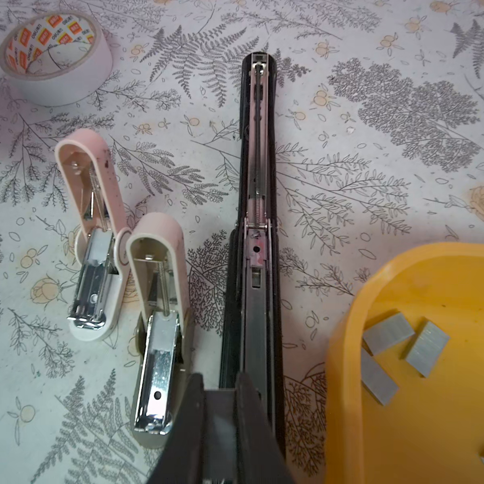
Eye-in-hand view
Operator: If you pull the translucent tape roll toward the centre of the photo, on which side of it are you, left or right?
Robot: Right.
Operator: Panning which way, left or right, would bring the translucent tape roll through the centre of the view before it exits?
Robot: Left.
